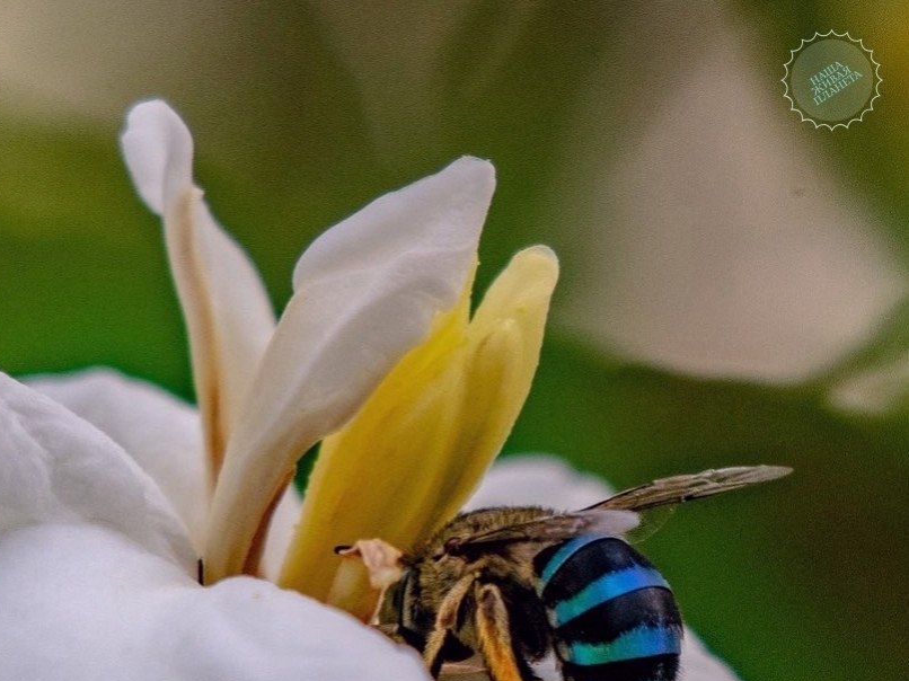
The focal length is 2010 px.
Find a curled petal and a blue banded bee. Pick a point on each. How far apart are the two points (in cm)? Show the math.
Curled petal: at (347, 336), depth ≈ 6.0 cm
Blue banded bee: at (549, 607), depth ≈ 6.1 cm
Offset in the image plane ≈ 1.0 cm
Depth offset = 6.1 − 6.0 = 0.1 cm
Distance = √(offset in the image plane² + depth offset²) = √(1.0² + 0.1²) = 1.0 cm
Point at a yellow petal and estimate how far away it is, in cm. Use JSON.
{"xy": [423, 432], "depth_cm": 6.6}
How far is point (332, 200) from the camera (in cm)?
9.6
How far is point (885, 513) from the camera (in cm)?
9.0
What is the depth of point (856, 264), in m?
0.088
